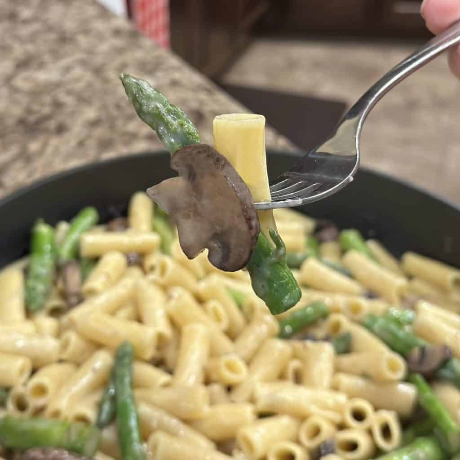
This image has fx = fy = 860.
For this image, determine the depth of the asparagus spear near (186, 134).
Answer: The asparagus spear near (186, 134) sits about 246 mm away.
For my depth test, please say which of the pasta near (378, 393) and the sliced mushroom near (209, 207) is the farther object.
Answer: I think the pasta.
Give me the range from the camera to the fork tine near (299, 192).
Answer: Somewhere near 253 mm.
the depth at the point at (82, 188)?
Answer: The camera is 388 mm from the point at (82, 188).
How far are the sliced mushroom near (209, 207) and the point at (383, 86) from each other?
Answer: Best guess: 89 mm.
